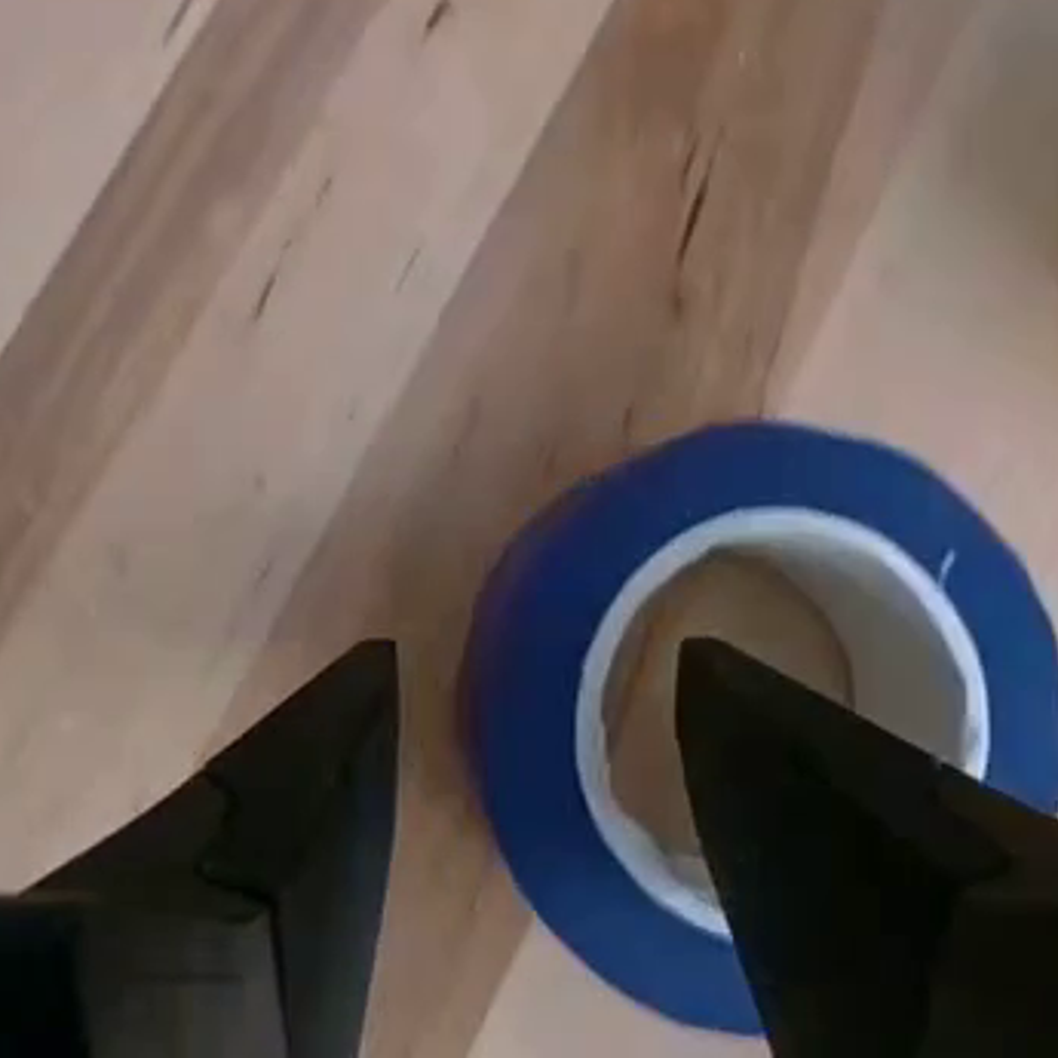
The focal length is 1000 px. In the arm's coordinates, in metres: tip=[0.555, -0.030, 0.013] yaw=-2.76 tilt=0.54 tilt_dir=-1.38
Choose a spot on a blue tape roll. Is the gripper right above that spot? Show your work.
Blue tape roll: at (734, 470)
Where the gripper would land: (545, 678)
Error right in the picture ≈ 0.017 m
Error up in the picture ≈ 0.020 m
Picture right, in the arm's axes = (cos(yaw), sin(yaw)) = (cos(-2.76), sin(-2.76)) = (-0.928, -0.372)
Picture up, in the arm's axes = (-sin(yaw), cos(yaw)) = (0.372, -0.928)
Move = error right × picture right + error up × picture up = 0.017 × (-0.928, -0.372) + 0.020 × (0.372, -0.928) = (-0.008, -0.025) m
Goal = tip + move = (0.555, -0.030) + (-0.008, -0.025) = (0.547, -0.055) m
Distance to move = √((-0.008)² + (-0.025)²) = 0.026 m
Lined up (within 0.02 m)? 0.026 ≥ 0.02, so no
